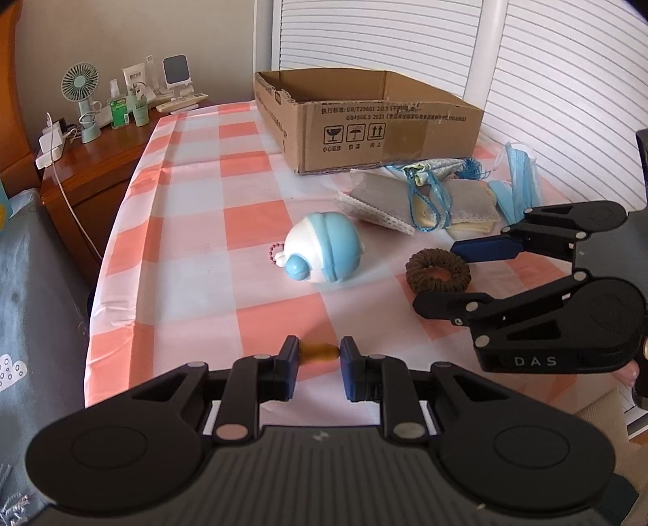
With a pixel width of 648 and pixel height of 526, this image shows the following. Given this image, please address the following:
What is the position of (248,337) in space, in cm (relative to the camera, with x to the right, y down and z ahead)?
(-4.2, 3.9, 17.2)

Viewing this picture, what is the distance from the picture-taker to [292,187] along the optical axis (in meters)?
0.285

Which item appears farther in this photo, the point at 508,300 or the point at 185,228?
the point at 185,228

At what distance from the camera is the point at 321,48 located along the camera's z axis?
28.96 inches

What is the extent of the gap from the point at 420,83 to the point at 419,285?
0.396 m

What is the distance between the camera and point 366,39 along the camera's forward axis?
616 millimetres

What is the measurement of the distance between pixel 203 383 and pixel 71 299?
0.524 metres

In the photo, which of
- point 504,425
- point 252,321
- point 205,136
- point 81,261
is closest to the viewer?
point 504,425

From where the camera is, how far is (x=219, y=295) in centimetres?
19.2

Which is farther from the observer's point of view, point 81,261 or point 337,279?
point 81,261

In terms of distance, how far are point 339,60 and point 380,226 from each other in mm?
742

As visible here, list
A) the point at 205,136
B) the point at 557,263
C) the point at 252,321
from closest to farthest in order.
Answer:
the point at 252,321 < the point at 557,263 < the point at 205,136

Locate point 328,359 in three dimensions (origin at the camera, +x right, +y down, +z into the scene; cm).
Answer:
(0.4, 4.8, 16.0)

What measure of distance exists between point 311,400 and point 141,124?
724mm

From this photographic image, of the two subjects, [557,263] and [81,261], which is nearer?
[557,263]

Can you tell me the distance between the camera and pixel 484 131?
0.508 meters

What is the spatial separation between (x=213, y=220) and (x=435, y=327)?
7.65 inches

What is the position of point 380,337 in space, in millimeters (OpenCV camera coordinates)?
(36, 40, 177)

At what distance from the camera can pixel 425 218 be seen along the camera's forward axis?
243mm

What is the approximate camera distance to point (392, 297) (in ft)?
0.650

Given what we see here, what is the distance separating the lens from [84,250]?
502 mm

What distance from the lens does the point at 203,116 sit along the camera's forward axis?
0.429m

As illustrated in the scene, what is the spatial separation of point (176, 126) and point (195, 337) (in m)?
0.392
